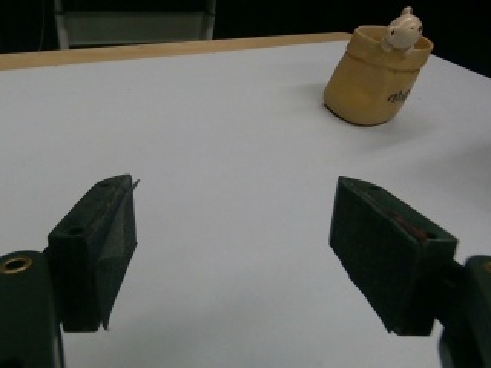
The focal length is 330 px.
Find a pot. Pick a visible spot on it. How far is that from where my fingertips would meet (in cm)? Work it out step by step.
Where the fingertips would meet: at (229, 206), depth ≈ 11.4 cm
Pot: at (373, 82), depth ≈ 31.0 cm
Forward = object depth − fingertip depth = 31.0 − 11.4 = 19.6 cm
Right of the fingertips ≈ 15.2 cm
Down from the fingertips ≈ -10.3 cm
Straight-line distance = √(forward² + right² + down²) = √(19.6² + 15.2² + (-10.3)²) = 26.9 cm
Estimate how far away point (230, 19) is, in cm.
171.6
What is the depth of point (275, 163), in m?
0.274
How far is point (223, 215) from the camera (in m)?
0.222
